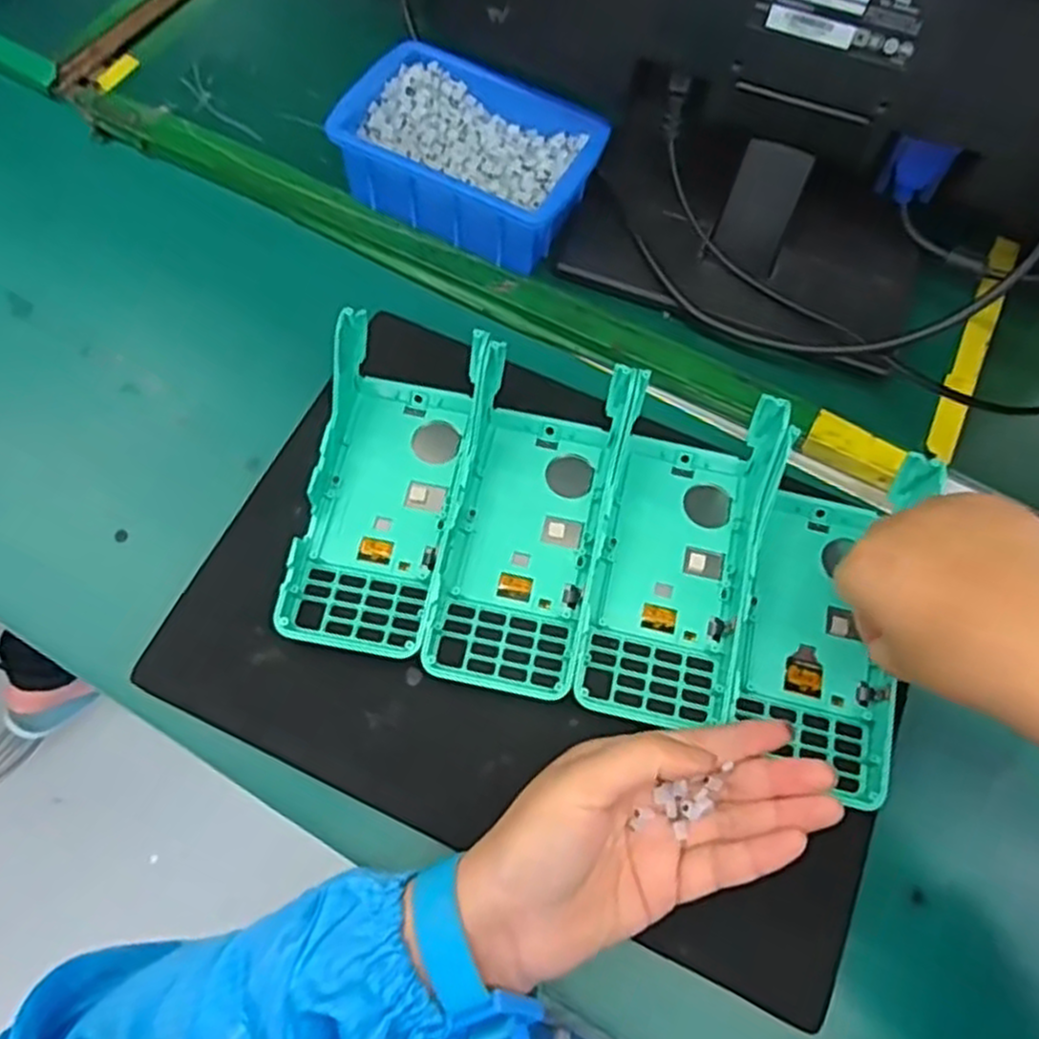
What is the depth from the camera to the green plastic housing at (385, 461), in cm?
38.7
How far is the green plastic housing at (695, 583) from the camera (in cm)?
37.5
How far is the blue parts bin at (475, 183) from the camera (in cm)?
47.4
